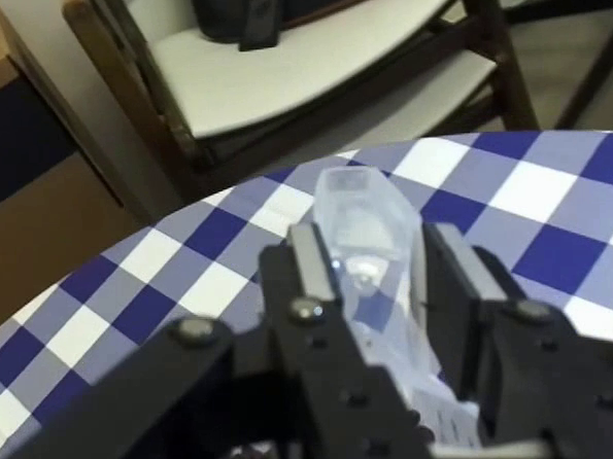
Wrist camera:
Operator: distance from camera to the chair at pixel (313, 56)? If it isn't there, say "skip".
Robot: 1.136 m, roughly.
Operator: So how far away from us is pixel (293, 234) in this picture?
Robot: Maybe 0.163 m.
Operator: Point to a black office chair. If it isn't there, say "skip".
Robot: skip
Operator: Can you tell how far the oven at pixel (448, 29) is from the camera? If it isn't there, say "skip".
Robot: skip
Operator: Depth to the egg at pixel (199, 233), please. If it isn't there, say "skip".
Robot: skip
